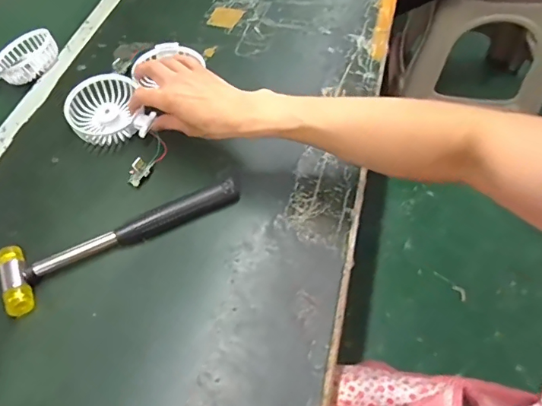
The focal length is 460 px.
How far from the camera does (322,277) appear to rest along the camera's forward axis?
1.453 feet

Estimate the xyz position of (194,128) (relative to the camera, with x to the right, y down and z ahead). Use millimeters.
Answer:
(-79, -75, 460)

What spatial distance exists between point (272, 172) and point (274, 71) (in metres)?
0.163

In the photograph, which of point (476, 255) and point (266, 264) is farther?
point (476, 255)

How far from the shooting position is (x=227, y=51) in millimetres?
611

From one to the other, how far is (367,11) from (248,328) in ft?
1.589

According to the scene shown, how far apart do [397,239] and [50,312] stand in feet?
3.095

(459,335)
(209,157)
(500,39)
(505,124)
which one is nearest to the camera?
(505,124)

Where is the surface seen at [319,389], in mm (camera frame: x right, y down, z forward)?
(36, 146, 392)

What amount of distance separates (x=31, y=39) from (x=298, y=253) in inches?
18.69

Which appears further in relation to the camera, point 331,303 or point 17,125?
point 17,125

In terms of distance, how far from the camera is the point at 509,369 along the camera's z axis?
1.050 m

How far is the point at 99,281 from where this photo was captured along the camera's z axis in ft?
1.396

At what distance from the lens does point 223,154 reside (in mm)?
514

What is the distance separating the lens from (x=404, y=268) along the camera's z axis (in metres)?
1.187

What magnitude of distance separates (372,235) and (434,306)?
0.205 m

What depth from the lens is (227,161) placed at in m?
0.510

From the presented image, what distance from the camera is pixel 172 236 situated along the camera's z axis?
453 millimetres

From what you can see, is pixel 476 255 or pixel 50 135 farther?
pixel 476 255

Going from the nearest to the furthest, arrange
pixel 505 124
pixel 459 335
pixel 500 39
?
pixel 505 124 → pixel 459 335 → pixel 500 39

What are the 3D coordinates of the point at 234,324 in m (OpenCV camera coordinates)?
(-0.034, 0.104, 0.414)

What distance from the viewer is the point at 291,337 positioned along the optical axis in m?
0.410

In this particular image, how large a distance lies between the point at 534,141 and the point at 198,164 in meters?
0.305
